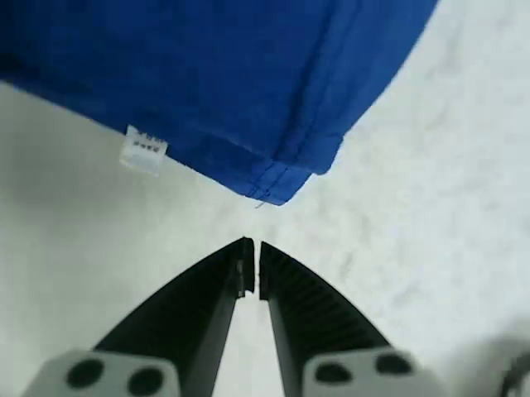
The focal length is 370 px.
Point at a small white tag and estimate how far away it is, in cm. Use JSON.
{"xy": [142, 148], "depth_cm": 15.0}
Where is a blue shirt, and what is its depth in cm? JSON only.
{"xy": [207, 74], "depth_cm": 13.7}
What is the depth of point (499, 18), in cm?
12.7
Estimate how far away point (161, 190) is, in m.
0.16
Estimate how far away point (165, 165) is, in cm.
15.7
